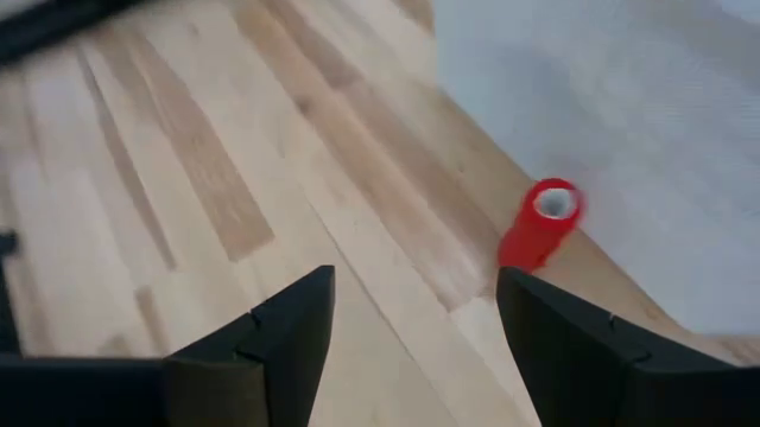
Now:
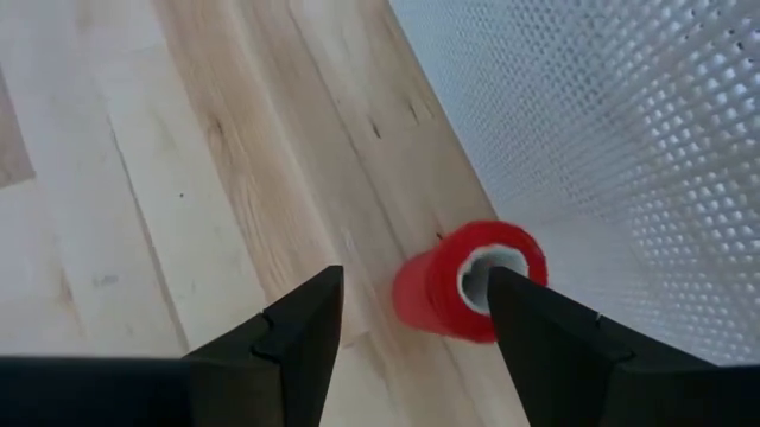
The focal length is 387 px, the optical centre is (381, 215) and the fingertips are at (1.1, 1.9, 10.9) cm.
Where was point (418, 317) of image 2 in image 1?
[520, 249]
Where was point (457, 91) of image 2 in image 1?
[497, 120]
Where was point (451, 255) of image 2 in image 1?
[529, 203]
